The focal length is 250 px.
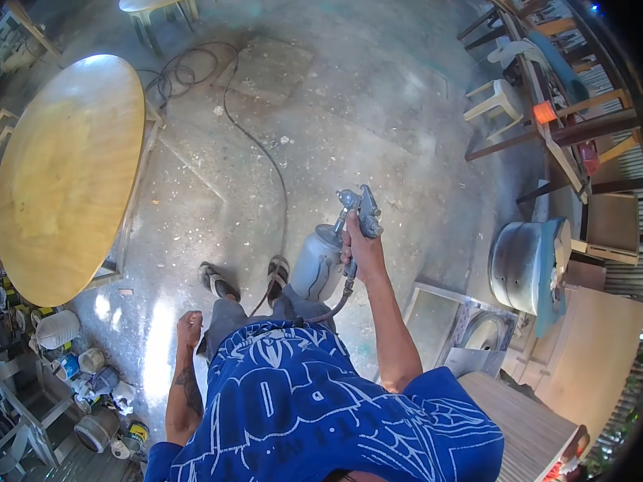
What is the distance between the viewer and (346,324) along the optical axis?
4.346 ft

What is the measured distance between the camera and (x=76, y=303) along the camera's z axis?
2.981 ft

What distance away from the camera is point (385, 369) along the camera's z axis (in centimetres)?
38.1

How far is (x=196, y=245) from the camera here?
1157mm

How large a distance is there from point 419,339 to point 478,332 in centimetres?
70.2

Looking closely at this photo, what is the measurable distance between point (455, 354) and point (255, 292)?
3.362 ft

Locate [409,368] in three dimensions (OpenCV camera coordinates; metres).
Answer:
(0.155, 0.215, 0.365)

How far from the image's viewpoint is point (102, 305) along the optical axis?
100.4 cm

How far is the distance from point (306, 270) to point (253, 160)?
890mm

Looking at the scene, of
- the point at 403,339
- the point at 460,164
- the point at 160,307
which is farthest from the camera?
the point at 460,164

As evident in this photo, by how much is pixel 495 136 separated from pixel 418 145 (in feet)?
2.888

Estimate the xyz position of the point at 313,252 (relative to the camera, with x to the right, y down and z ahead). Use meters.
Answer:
(-0.016, 0.023, 0.502)

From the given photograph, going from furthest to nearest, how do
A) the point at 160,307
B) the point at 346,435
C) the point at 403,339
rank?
the point at 160,307 > the point at 403,339 > the point at 346,435

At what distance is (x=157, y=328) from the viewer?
1080mm

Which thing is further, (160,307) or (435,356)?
(435,356)

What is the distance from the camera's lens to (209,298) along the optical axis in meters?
1.154

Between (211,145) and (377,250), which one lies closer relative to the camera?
(377,250)

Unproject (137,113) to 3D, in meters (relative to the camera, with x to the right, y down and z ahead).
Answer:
(-0.589, -0.429, 0.566)

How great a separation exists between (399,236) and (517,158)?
1482 millimetres

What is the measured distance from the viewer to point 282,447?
0.156 m

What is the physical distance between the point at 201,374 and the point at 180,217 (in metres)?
0.943

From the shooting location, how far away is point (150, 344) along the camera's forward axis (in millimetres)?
1087

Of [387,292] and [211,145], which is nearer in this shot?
[387,292]
